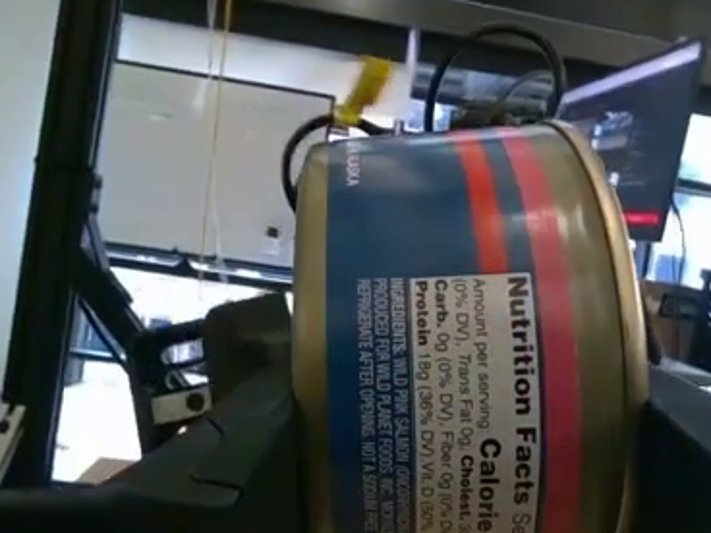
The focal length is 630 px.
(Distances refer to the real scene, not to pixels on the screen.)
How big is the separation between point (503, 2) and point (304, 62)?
1108 mm

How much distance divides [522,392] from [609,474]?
0.053 ft

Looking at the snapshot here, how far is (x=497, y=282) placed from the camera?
7.8 centimetres

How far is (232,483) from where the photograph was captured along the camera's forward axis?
6.1 centimetres

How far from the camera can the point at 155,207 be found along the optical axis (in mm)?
3134

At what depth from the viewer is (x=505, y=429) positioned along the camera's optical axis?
76 mm

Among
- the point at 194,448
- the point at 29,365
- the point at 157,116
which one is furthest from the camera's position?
the point at 157,116

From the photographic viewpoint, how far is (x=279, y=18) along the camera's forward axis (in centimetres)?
331.1

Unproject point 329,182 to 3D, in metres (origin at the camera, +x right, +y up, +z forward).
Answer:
(-0.003, 0.012, 0.088)

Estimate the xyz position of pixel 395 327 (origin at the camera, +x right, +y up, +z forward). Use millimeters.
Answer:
(5, -8, 78)

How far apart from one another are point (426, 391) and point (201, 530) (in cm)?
3.3

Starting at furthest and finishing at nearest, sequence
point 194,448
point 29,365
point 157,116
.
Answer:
point 157,116 > point 29,365 > point 194,448

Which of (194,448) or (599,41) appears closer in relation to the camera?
(194,448)

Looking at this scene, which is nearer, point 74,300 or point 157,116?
point 74,300

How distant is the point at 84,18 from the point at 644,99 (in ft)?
3.647

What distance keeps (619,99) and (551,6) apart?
2192 millimetres

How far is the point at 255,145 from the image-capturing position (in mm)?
3122

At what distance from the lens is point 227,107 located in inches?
122.96

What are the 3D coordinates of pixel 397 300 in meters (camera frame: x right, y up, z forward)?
(0.005, -0.004, 0.079)

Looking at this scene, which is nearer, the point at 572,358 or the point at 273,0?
the point at 572,358

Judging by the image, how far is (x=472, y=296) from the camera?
7.8cm

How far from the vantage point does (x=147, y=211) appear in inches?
123.47

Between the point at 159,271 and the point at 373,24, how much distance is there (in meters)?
1.689
